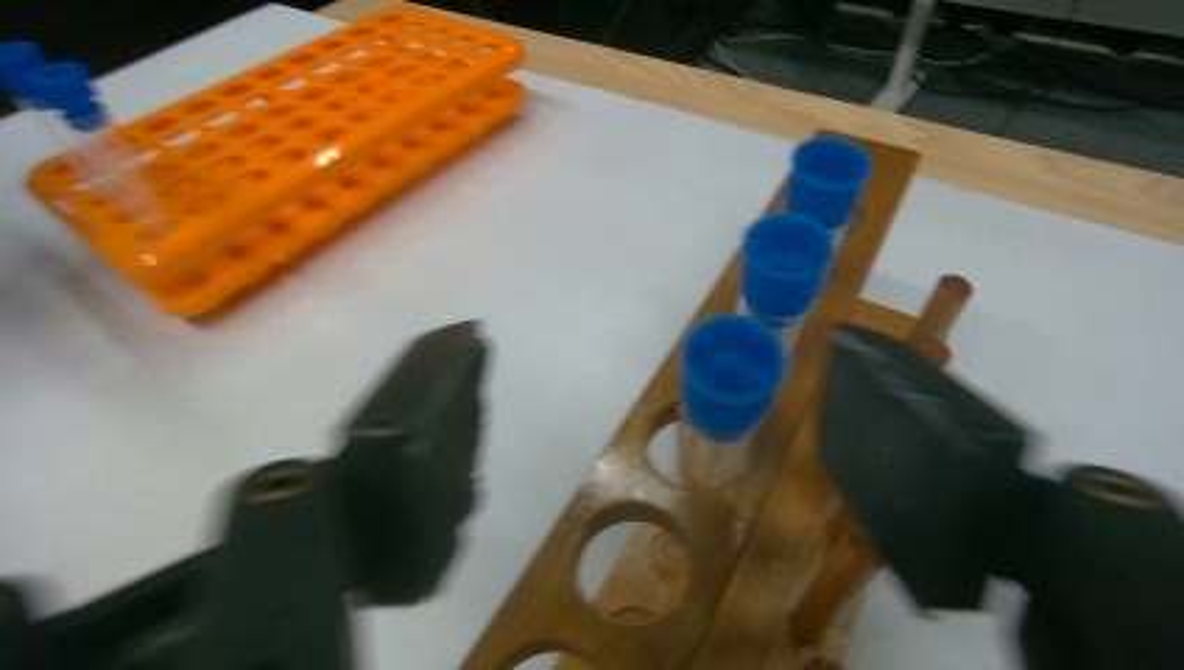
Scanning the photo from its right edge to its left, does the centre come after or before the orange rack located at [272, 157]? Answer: before
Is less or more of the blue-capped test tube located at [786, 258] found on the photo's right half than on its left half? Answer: more
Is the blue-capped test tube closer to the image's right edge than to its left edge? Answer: yes
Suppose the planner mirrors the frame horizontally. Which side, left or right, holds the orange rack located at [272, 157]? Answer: right
